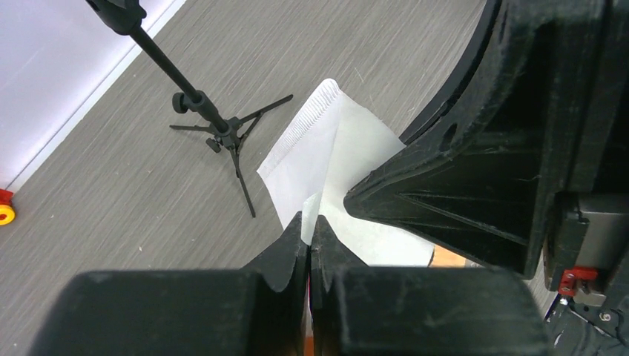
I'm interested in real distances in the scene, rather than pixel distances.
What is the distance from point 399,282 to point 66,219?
0.570 meters

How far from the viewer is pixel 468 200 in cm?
11.2

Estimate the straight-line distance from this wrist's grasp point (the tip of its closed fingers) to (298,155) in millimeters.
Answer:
30

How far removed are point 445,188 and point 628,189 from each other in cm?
4.7

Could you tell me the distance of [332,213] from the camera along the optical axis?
6.11 inches

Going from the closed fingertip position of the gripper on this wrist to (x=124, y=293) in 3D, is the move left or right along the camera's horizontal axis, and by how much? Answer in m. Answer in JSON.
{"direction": "left", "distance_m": 0.017}

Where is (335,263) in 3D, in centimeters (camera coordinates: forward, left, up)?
(8.6, -0.6, -2.2)

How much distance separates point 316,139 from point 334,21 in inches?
17.30

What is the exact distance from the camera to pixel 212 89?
0.496 m

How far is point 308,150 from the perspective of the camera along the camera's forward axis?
0.148 m

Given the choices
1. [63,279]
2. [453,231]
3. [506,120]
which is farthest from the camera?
[63,279]

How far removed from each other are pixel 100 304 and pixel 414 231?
12.1cm

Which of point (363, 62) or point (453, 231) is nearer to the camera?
point (453, 231)

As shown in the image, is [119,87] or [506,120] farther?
[119,87]

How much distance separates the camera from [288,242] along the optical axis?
0.103 meters

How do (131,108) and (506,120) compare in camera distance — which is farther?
(131,108)

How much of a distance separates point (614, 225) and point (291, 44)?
1.632ft

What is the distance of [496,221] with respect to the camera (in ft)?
0.352

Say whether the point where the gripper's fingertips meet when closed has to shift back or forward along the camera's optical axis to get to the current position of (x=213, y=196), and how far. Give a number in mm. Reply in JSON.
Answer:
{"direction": "forward", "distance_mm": 311}

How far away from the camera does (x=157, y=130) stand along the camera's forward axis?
1.595 ft

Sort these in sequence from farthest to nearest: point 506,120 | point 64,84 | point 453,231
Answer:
point 64,84 > point 453,231 > point 506,120

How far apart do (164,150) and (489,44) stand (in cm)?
48.5

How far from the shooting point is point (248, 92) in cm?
49.3

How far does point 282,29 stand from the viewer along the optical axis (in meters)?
0.513

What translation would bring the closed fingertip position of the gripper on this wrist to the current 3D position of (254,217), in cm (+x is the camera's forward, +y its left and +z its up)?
(30.2, 8.1, -3.5)

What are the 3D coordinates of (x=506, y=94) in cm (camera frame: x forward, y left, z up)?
(6.6, -4.0, 1.8)

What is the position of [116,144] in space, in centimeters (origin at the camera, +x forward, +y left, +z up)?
(48.4, 30.2, 5.4)
